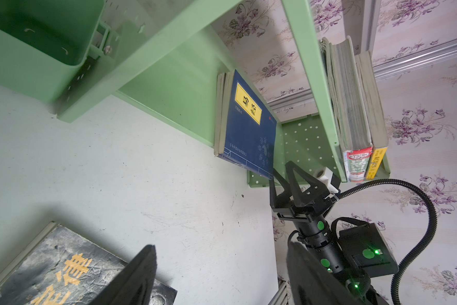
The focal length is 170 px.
(1) When the yellow book seen at x=379, y=151 is spotted before the navy book seen at x=251, y=123 during a straight side-to-side glance across the photo, toward which side, right or left, is the glance moving?
Options: left | right
Solution: left
(2) An instruction says 'move ___ from the yellow book seen at x=379, y=151 to reach the navy book seen at x=251, y=123' in the camera's view. Which word would make it wrong, left or right?
Options: right | left
Solution: right
